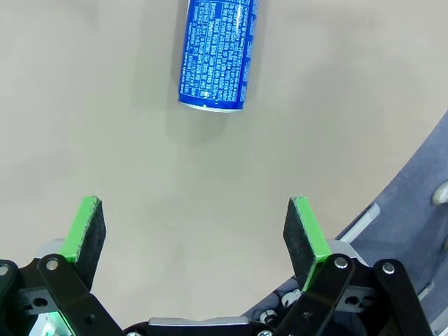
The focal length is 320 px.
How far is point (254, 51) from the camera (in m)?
0.278
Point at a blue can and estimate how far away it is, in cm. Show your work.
Position in the image: (219, 19)
Opposite edges: (187, 15), (254, 24)
Size in pixels = √((254 - 187)² + (24 - 15)²) = 68 px
Physical size ≈ 4.9 cm
Distance = focal length · physical size / size in pixels = 320 · 4.9 / 68 = 23.1 cm
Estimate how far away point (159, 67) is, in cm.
27.2
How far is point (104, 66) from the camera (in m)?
0.267
